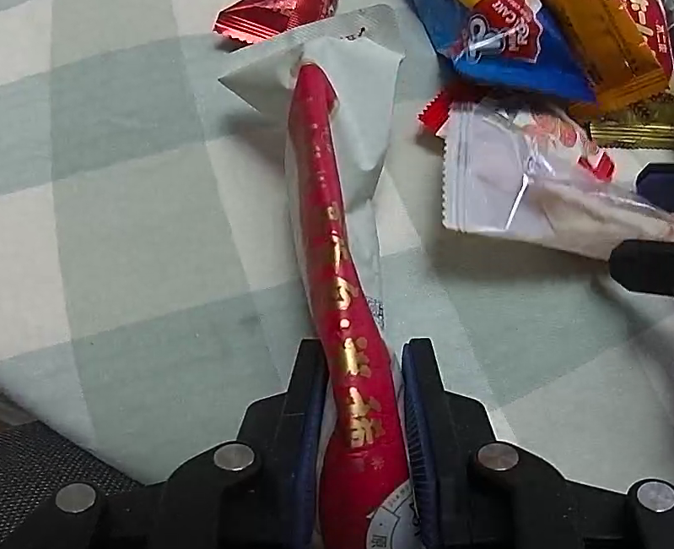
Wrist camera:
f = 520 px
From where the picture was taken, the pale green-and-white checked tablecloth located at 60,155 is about 0.175 m away.
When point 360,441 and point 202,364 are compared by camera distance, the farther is point 202,364.
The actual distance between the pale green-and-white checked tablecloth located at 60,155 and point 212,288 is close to 0.083 m.
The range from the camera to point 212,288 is 0.163 m.
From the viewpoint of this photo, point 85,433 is 0.141 m away.
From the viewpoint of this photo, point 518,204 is 0.162 m away.
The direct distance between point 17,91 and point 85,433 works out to 0.147 m.
